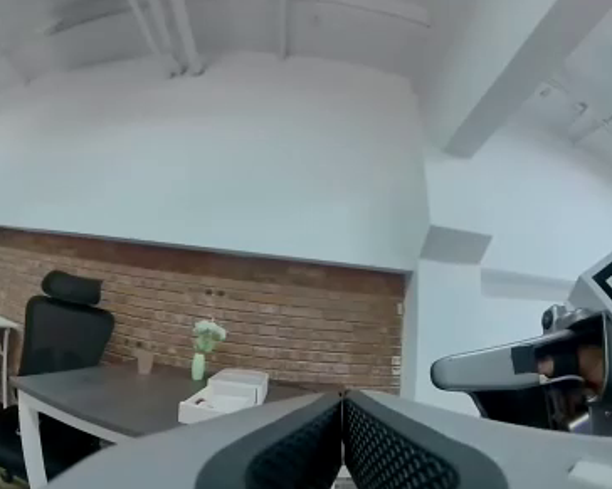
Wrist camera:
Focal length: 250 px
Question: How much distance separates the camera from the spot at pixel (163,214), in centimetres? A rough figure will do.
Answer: 146

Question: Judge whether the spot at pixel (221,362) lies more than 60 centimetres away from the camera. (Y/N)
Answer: Y

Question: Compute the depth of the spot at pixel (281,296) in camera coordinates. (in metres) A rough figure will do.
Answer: 1.46

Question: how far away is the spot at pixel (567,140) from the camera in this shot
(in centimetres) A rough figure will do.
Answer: 175

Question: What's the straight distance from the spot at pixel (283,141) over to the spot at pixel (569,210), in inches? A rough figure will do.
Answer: 94

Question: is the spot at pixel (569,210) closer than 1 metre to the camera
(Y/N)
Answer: N

